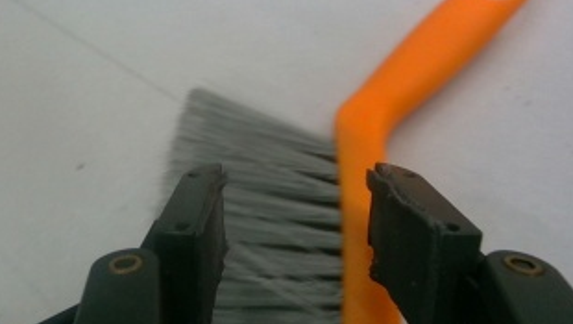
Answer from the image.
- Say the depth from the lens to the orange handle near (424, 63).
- 0.154 m.
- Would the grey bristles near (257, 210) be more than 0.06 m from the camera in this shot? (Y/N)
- Y.
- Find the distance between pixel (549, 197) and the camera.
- 0.138 m.
